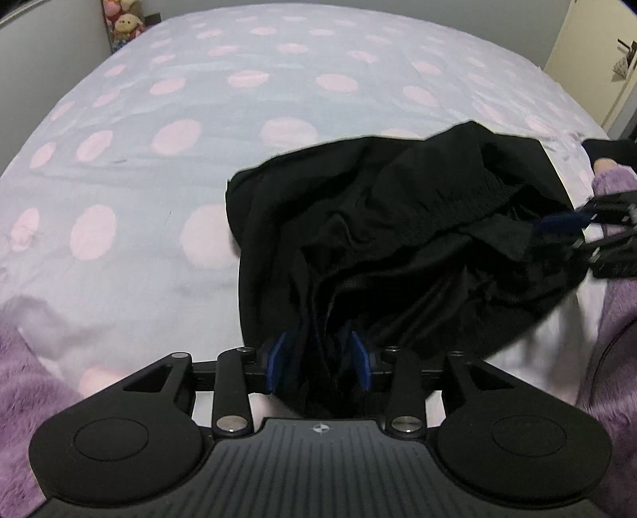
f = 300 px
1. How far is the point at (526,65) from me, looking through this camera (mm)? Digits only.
760
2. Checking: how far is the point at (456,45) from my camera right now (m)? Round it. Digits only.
0.65
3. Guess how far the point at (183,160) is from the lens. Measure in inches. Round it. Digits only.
12
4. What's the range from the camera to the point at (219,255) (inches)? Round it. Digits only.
9
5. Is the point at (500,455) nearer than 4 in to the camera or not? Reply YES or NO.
YES
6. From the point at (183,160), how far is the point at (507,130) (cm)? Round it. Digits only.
51
